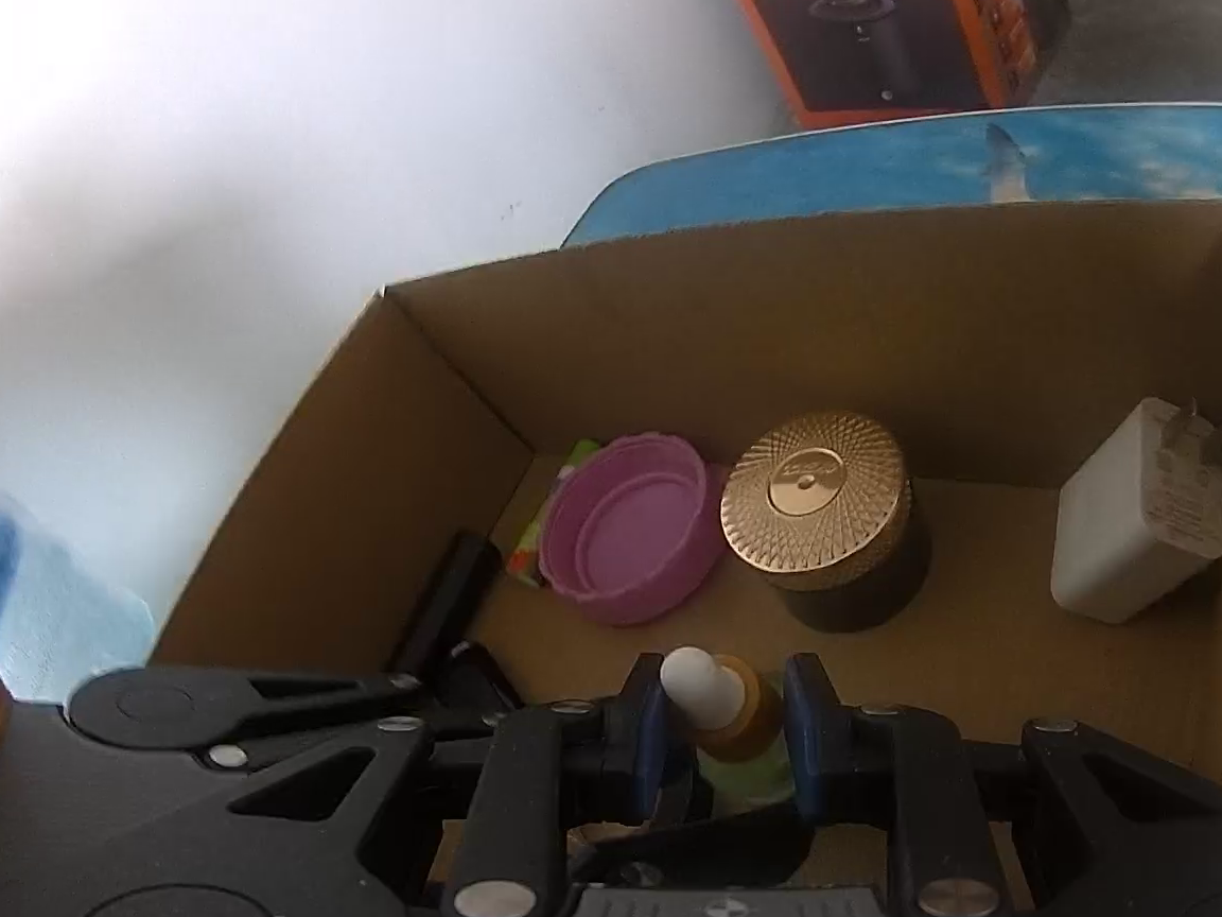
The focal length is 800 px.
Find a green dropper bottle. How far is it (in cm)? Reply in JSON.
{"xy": [735, 731], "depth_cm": 13.1}
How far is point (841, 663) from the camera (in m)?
0.242
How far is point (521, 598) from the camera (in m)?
0.321
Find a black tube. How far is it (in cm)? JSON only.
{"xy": [449, 599], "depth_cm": 31.7}
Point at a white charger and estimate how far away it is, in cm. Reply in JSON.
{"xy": [1138, 508], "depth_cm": 17.1}
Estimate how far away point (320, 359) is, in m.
0.840
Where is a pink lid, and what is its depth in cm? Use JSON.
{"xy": [629, 540], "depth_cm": 29.4}
